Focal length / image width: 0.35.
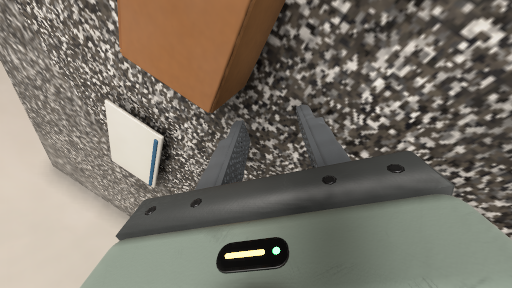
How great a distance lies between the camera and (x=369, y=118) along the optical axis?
16.0 cm

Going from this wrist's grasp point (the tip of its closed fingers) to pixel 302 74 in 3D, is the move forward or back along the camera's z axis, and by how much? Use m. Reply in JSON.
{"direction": "back", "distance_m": 0.025}

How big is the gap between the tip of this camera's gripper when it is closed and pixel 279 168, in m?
0.066

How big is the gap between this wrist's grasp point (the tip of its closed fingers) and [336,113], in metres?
0.058

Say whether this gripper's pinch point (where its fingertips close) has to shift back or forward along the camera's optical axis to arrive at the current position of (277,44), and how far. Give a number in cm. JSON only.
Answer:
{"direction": "back", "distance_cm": 3.0}

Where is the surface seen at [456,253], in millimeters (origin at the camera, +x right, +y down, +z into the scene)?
(39, 21, 38)

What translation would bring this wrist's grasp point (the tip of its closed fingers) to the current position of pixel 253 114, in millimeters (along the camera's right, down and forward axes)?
(-18, -12, 15)

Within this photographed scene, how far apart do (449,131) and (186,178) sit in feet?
1.041

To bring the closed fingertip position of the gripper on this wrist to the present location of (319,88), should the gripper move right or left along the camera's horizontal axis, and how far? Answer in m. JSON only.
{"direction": "right", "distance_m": 0.038}

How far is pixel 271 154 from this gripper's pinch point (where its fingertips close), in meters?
0.048

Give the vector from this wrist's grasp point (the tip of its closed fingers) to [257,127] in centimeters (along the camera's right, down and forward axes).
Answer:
(-1.3, 0.1, 2.2)

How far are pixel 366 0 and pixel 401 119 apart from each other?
89 millimetres

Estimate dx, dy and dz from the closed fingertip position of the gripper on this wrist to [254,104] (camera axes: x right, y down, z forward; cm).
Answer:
(-1.7, -2.1, 0.8)

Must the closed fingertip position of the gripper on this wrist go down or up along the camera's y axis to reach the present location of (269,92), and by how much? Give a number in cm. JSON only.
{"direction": "up", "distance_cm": 2.9}

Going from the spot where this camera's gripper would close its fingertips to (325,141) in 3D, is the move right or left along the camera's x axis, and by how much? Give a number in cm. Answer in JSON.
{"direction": "right", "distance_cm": 2.4}

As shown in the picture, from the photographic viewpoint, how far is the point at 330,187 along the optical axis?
63 mm

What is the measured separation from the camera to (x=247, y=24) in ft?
0.327

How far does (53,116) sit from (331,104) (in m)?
0.490

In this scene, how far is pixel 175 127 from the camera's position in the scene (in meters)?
0.255

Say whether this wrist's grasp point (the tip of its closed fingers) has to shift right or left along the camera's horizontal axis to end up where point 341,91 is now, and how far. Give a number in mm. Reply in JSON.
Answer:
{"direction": "right", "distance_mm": 54}
